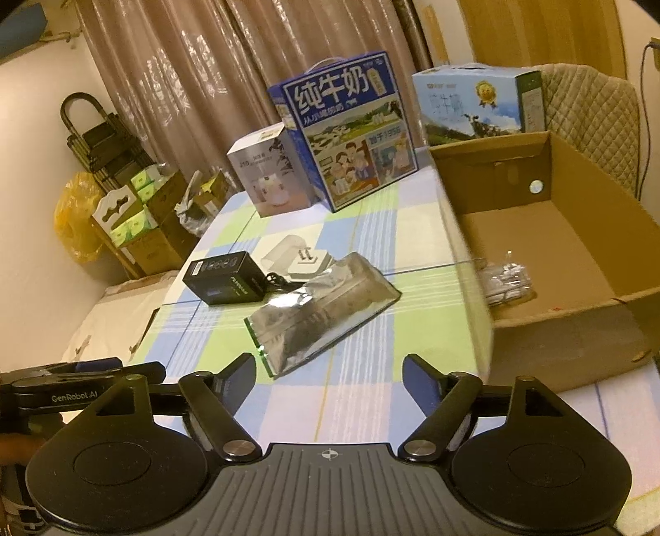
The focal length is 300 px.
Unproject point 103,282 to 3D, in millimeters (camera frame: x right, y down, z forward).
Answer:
(-1360, -17, 1497)

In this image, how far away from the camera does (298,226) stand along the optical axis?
24.82 inches

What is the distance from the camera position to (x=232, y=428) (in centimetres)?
6.4

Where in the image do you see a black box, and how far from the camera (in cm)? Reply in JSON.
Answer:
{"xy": [225, 276], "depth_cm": 45.8}

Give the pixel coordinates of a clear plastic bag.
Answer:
(507,278)

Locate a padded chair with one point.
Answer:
[590, 111]

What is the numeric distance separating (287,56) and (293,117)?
1.184 meters

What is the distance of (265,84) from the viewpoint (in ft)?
4.387

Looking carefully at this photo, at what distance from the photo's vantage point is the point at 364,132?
544 millimetres

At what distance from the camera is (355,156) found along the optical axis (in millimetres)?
566

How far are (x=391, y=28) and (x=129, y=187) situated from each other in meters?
1.601

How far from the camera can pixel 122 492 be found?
0.036m

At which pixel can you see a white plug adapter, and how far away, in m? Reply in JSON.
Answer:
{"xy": [305, 263], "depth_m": 0.478}

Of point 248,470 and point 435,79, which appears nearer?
point 248,470

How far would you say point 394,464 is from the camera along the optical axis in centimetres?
5.2

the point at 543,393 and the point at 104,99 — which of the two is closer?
the point at 543,393

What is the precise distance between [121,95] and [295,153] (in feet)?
6.076

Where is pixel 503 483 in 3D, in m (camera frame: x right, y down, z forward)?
(0.032, 0.037, 0.042)

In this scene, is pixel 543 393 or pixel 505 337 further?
pixel 505 337

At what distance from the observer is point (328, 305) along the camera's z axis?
0.373 metres

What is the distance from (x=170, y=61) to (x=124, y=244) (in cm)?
109.3

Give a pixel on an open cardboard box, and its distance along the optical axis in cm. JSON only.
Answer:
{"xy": [556, 247], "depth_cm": 35.4}
